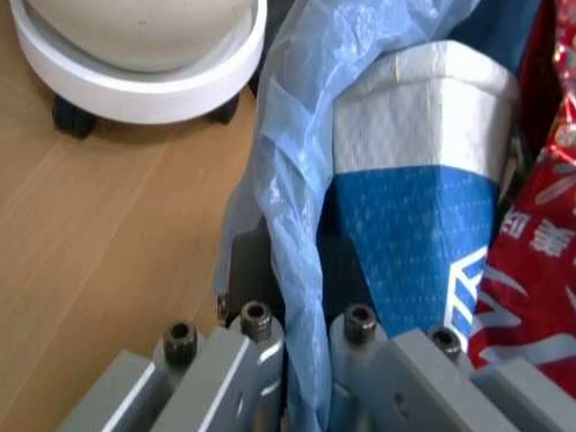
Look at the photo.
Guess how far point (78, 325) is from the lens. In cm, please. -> Looks like 44.9 centimeters.
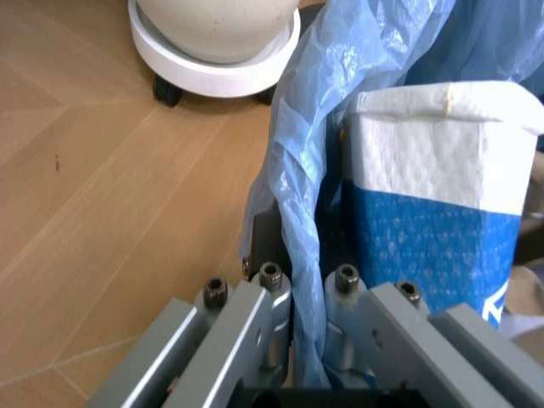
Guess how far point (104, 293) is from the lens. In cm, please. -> Looks like 44.4 centimeters.
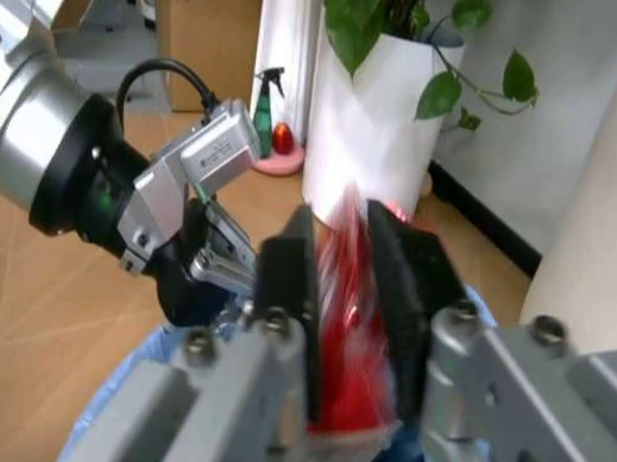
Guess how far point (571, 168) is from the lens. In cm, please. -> Looks like 101.9 centimeters.
